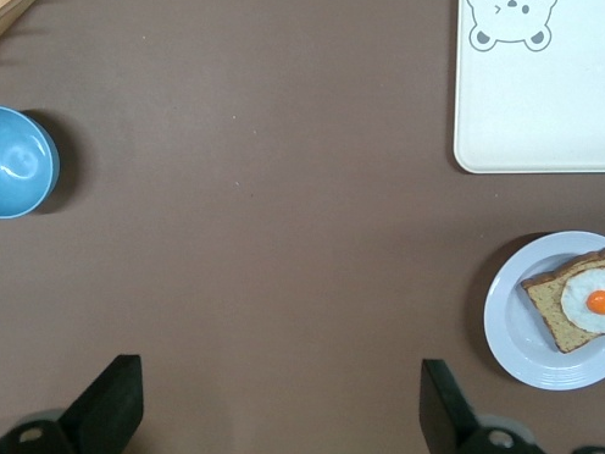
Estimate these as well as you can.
Estimate how far from the lens point 173,65 is. In cm, please. Leave out the unit.
=> 59.0
Give an estimate of the distance between point 317,222 and point 300,87. In cm, please. Leave out the unit.
=> 17.6
What's the z-distance of point 300,87 from the camera, in cm? Leave out the unit.
=> 59.5
How distant is point 205,0 from point 173,65, in cm? Leave out the unit.
=> 8.9
I'm trying to figure out if point 205,0 or point 104,426 is closer to the camera. Which?
=> point 104,426
depth of point 170,230
In cm, please. Leave out the unit.
=> 63.1
What's the z-distance of point 154,115 from the camera, in cm? Leave out the unit.
=> 60.3
